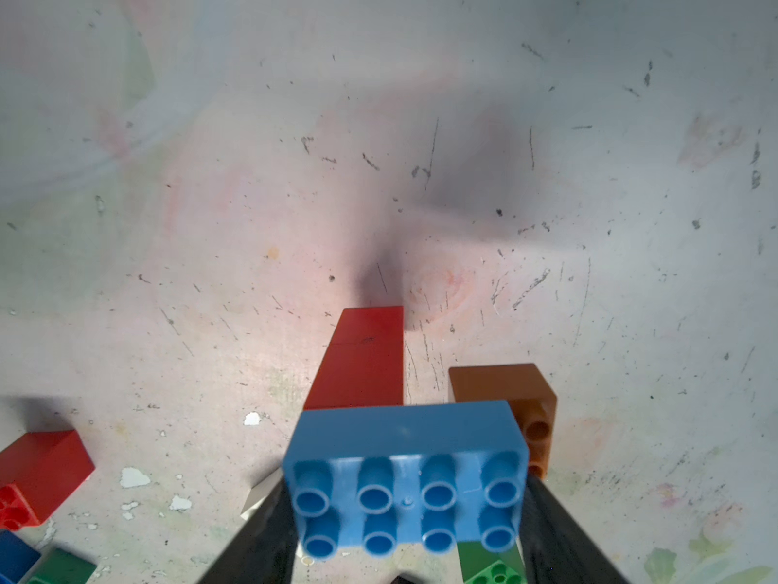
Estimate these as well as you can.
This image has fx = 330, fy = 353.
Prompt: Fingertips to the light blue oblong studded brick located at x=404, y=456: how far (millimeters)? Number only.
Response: 24

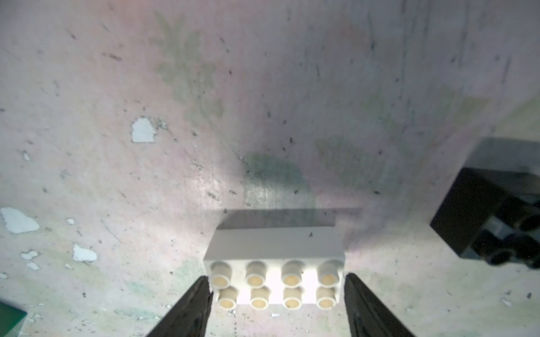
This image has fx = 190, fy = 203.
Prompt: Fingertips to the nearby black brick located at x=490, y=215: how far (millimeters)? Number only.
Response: 93

